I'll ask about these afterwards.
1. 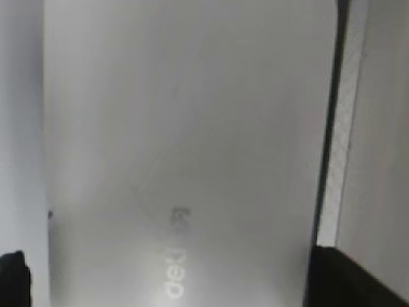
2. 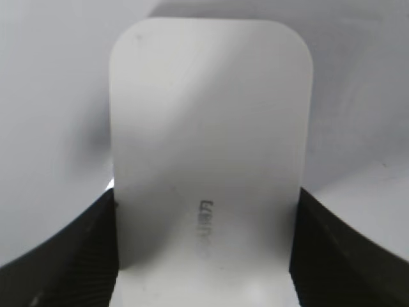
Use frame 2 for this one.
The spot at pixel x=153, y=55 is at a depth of 10 cm.
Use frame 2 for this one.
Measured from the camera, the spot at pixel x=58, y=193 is 15 cm away.
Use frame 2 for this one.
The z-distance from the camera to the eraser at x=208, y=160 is 10 cm.
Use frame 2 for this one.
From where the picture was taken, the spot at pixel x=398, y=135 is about 13 cm away.
